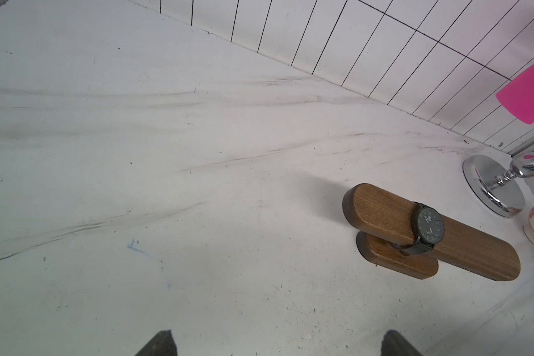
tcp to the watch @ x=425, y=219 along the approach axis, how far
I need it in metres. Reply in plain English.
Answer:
It's 0.174 m.
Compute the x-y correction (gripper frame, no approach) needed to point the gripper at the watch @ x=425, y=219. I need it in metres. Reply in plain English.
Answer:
It's 0.171 m to the right and 0.050 m down in the gripper's frame.
